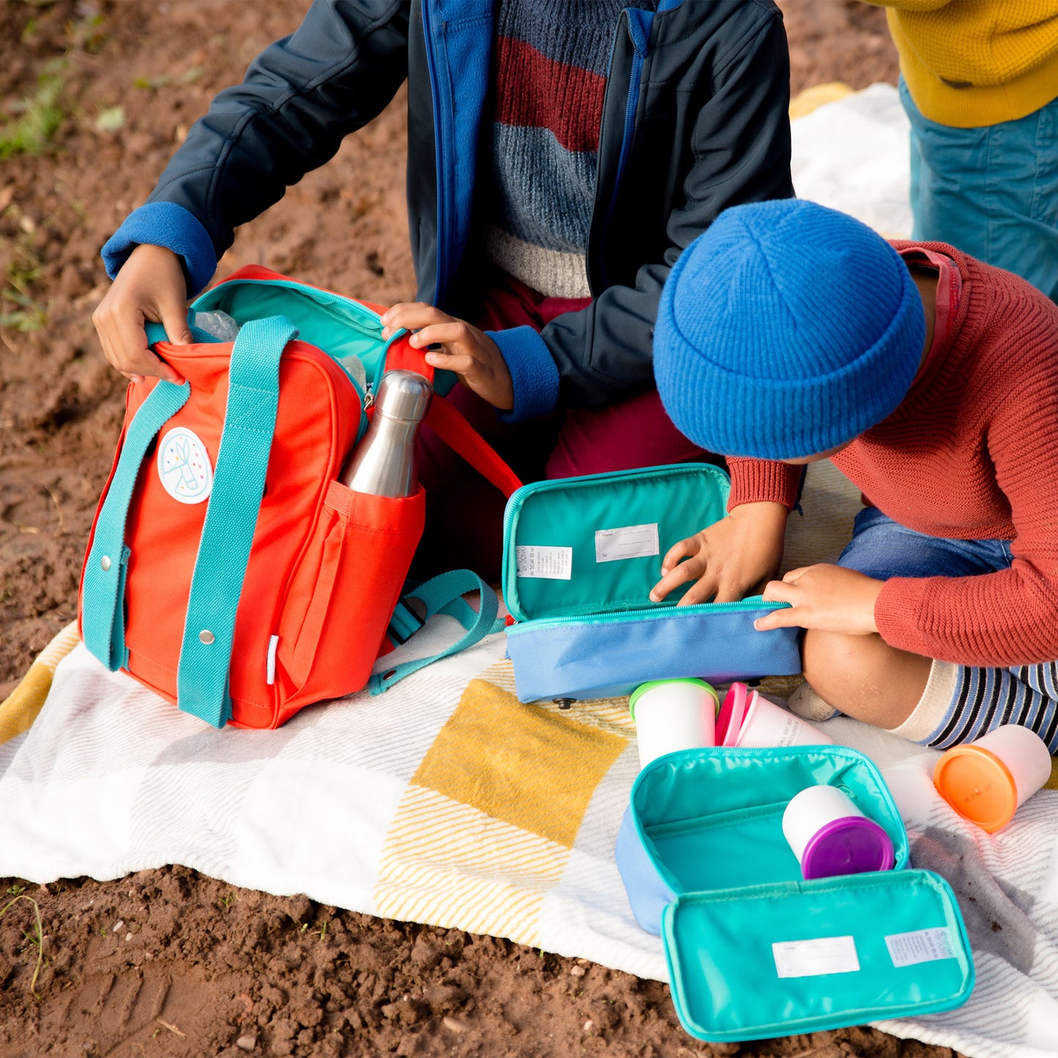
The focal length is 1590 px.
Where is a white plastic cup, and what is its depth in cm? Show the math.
Pixel: (834, 835)
Opposite edges: (786, 807), (891, 867)
Size in the image = sqrt((891 - 786)^2 + (867 - 807)^2) = 121 px
True size: about 8.2 cm
Distance = focal length * true size / size in the image = 1590 * 8.2 / 121 = 107.8 cm
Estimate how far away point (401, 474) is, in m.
1.20
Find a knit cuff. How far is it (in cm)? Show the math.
Pixel: (168, 236)
Opposite edges: (114, 232), (216, 253)
Size in the image = sqrt((216 - 114)^2 + (253 - 232)^2) = 104 px
True size: about 8.2 cm
Distance = focal length * true size / size in the image = 1590 * 8.2 / 104 = 125.4 cm
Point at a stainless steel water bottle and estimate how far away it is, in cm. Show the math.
Pixel: (390, 438)
Opposite edges: (373, 495), (413, 371)
Size in the image = sqrt((413 - 373)^2 + (495 - 371)^2) = 130 px
True size: about 9.7 cm
Distance = focal length * true size / size in the image = 1590 * 9.7 / 130 = 118.6 cm
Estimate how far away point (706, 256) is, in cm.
98.9
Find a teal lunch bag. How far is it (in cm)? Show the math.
Pixel: (768, 905)
Opposite edges: (632, 803), (955, 1006)
Size in the image = sqrt((955 - 632)^2 + (1006 - 803)^2) = 381 px
True size: about 25.1 cm
Distance = focal length * true size / size in the image = 1590 * 25.1 / 381 = 104.7 cm
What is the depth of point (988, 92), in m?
1.41
